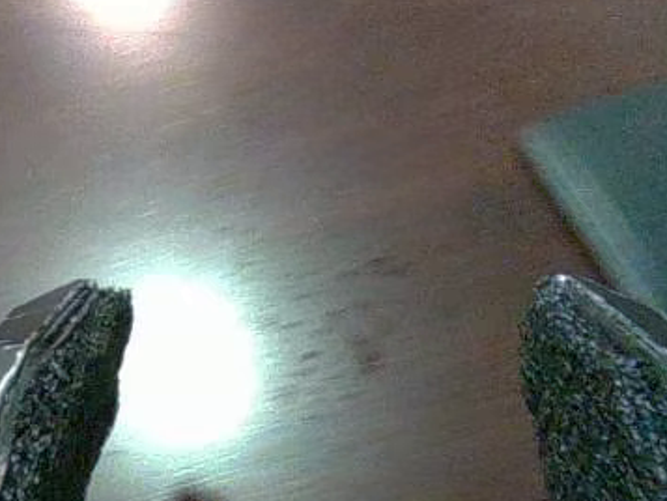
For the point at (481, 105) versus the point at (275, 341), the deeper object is the point at (481, 105).
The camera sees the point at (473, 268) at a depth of 162mm.
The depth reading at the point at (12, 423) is 73mm.
